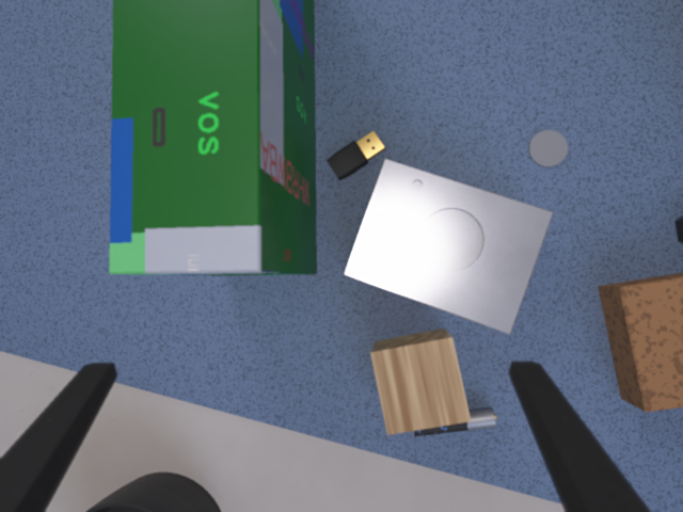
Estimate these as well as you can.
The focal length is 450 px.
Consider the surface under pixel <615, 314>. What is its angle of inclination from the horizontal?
90°

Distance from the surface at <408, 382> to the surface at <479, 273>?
0.06 m

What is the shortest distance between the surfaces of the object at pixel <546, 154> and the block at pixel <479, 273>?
0.03 m

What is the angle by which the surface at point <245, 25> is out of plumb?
90°

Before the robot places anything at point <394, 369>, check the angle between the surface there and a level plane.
0°

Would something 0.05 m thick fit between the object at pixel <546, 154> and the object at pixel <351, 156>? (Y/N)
Y

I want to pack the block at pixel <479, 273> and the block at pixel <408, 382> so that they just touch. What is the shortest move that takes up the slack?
0.01 m

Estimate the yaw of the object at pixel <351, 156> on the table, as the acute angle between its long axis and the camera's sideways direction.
32°

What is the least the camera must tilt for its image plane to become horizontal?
8°

